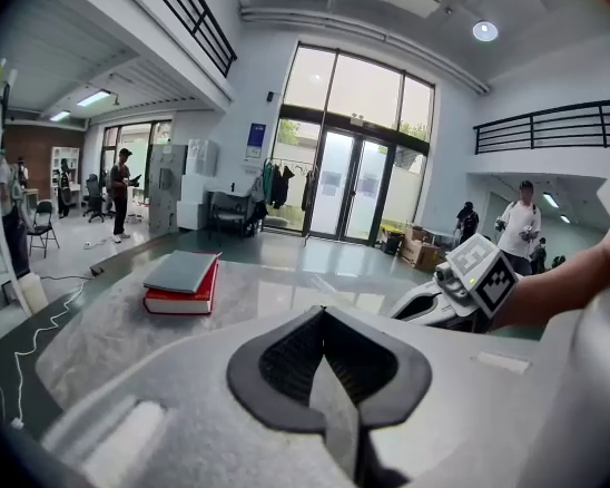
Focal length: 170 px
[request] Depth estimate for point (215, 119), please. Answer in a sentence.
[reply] The distance from the camera to point (215, 119) is 264 cm.
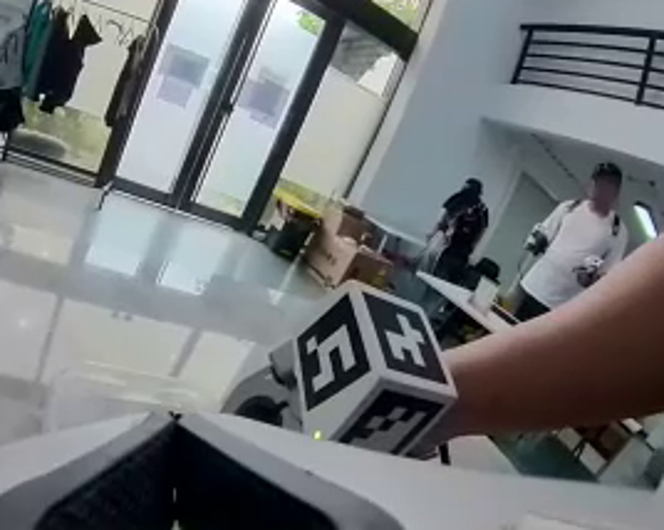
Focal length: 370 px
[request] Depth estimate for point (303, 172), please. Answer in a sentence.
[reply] The distance from the camera to point (303, 172) is 393 cm.
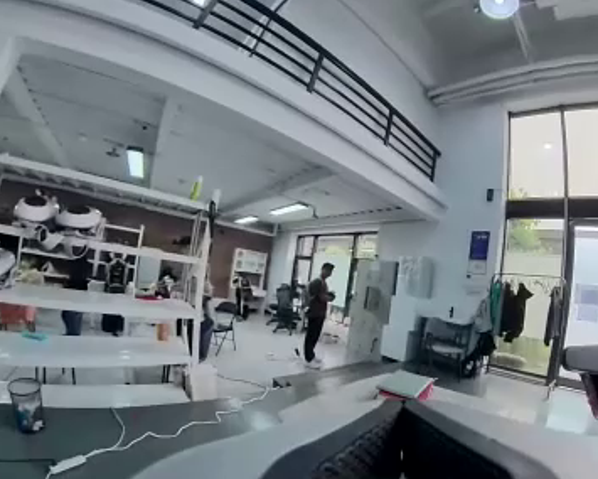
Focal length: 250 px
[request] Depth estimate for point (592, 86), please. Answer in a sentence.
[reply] The distance from the camera to point (592, 86) is 185 cm.
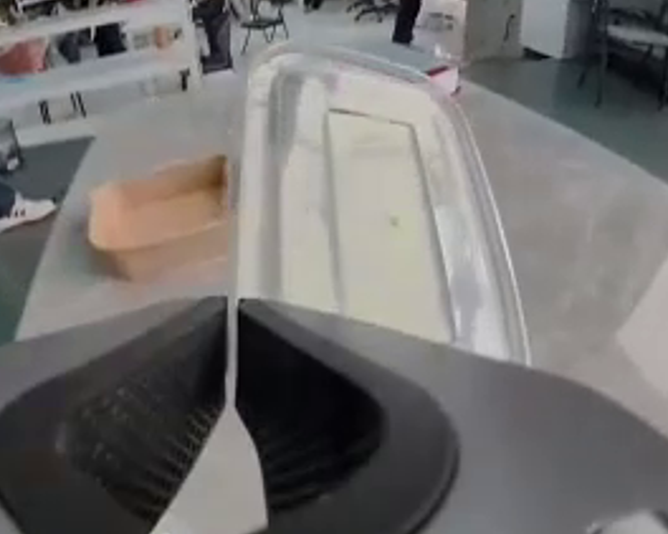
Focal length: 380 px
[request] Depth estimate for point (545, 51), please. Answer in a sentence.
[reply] The distance from the camera to point (545, 51) is 272 cm.
